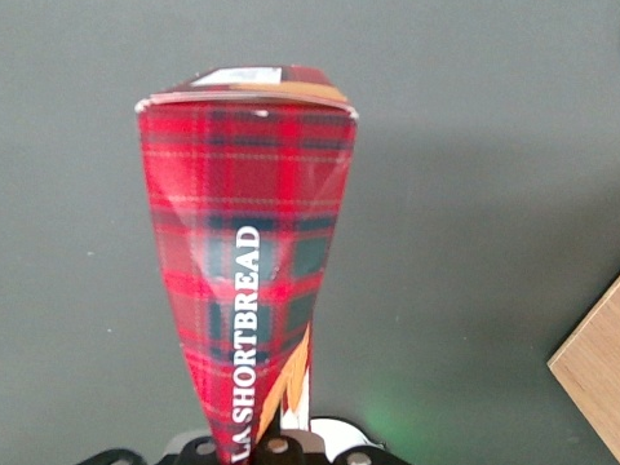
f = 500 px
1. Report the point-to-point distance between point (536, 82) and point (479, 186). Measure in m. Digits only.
0.121
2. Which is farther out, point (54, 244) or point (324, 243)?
point (54, 244)
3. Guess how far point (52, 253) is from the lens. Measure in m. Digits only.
0.592
